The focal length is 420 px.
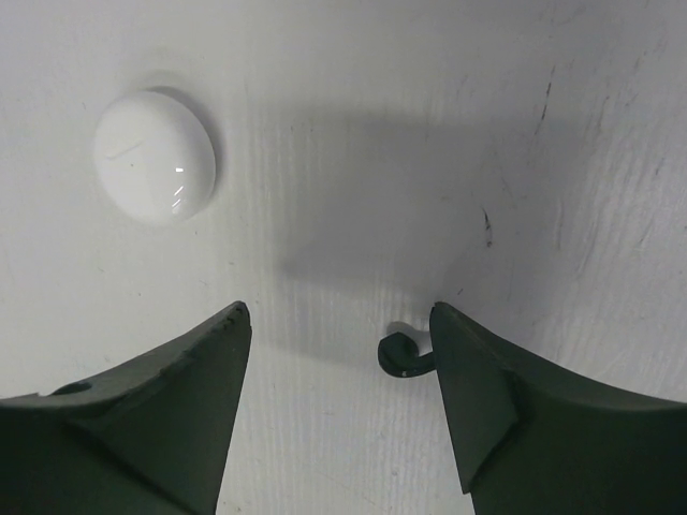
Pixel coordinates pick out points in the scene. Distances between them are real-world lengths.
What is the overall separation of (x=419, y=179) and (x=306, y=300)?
0.067 meters

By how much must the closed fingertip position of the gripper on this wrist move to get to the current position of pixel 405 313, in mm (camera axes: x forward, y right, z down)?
(7, 24, 2)

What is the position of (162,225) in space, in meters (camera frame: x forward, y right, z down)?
(0.165, -0.073, -0.014)

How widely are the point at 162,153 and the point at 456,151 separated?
101mm

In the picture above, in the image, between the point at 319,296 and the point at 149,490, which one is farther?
the point at 319,296

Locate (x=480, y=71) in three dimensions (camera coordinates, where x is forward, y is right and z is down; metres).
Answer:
(0.122, 0.040, -0.056)

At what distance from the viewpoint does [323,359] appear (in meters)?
0.177

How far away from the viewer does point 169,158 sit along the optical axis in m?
0.146

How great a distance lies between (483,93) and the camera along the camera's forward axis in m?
0.124

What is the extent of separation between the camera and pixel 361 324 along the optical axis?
165 mm

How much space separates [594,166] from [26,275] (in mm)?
272

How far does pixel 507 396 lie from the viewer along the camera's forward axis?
3.21 inches

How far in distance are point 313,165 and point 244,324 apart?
60 millimetres

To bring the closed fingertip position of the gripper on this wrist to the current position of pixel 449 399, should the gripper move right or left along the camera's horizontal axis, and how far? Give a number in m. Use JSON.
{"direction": "right", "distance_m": 0.033}

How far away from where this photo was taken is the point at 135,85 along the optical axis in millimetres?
163

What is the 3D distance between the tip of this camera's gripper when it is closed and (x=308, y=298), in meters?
0.024

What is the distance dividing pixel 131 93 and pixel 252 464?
183 millimetres

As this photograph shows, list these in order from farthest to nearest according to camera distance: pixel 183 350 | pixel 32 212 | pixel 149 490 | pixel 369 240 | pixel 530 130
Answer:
pixel 32 212, pixel 369 240, pixel 530 130, pixel 183 350, pixel 149 490

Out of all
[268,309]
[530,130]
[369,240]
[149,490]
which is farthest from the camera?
[268,309]

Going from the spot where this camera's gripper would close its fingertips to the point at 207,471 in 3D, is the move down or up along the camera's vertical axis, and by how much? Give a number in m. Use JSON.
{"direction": "down", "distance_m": 0.034}

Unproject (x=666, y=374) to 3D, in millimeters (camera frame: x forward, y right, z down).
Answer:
(133, 103, 37)

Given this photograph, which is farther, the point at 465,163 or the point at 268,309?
the point at 268,309

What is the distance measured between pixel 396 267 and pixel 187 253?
0.306ft

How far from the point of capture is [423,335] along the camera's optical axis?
157mm

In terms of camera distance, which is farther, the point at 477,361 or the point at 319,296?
the point at 319,296

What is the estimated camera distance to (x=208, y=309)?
0.622ft

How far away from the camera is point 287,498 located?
8.47 inches
